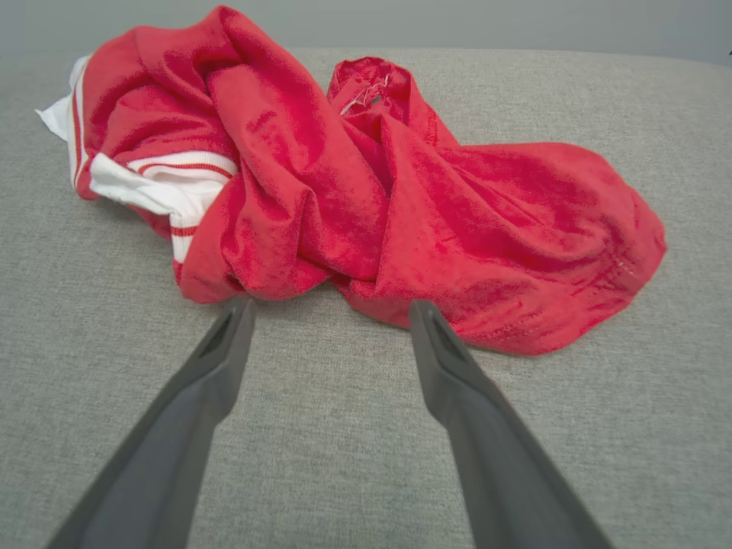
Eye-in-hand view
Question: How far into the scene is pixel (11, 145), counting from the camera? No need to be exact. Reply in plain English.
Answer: I'd estimate 9 inches.

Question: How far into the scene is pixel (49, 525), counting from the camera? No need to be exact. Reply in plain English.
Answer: I'd estimate 5 inches.

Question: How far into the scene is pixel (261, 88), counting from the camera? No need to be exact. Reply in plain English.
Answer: I'd estimate 7 inches.

